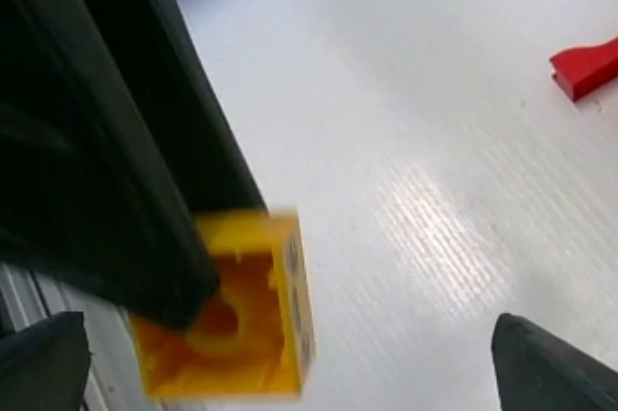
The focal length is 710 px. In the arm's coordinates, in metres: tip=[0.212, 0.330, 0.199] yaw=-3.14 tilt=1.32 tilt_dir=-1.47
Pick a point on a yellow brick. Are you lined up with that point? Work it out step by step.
Yellow brick: at (249, 346)
Where the gripper would land if it went straight down: (286, 332)
Offset right in the picture ≈ -0.001 m
Offset up in the picture ≈ -0.007 m
Picture right, in the arm's axes = (cos(yaw), sin(yaw)) = (cos(-3.14), sin(-3.14)) = (-1.000, -0.002)
Picture up, in the arm's axes = (-sin(yaw), cos(yaw)) = (0.002, -1.000)
Move = offset right × picture right + offset up × picture up = -0.001 × (-1.000, -0.002) + (-0.007) × (0.002, -1.000) = (0.001, 0.007) m
Goal = tip + move = (0.212, 0.330) + (0.001, 0.007) = (0.213, 0.337) m
Distance to move = √(0.001² + 0.007²) = 0.007 m
Lined up (within 0.02 m)? 0.007 < 0.02, so yes
